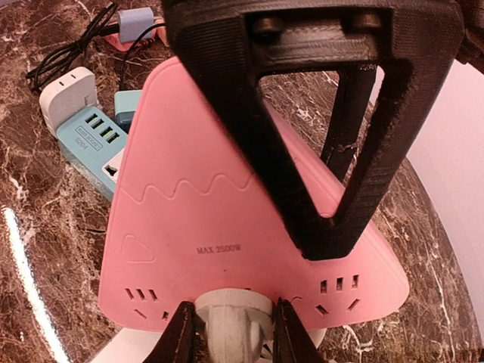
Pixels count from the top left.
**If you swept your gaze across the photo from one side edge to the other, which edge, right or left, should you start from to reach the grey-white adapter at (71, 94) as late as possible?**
right

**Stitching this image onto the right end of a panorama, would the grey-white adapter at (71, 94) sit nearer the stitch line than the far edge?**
yes

